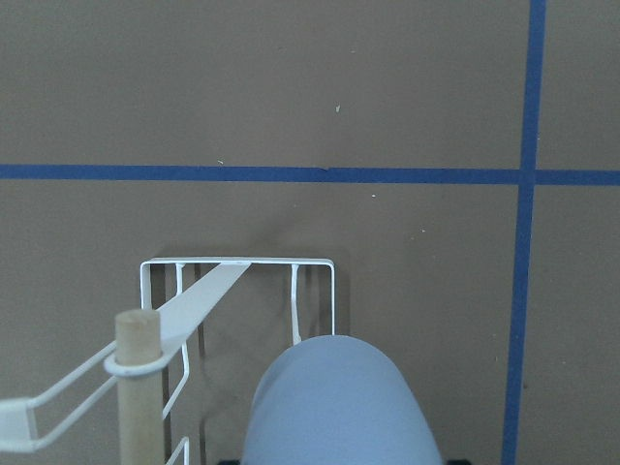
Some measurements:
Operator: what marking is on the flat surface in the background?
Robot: crossing blue straight lines
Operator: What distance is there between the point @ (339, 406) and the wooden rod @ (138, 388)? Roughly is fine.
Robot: ~6 cm
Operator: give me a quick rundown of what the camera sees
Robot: A white wire frame with an upright wooden rod is at the lower left, over a plain grey-brown surface. A smooth, rounded blue-grey shape sticks up from the bottom edge. Blue lines cross at the upper right.
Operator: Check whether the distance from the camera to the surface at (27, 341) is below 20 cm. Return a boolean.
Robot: false
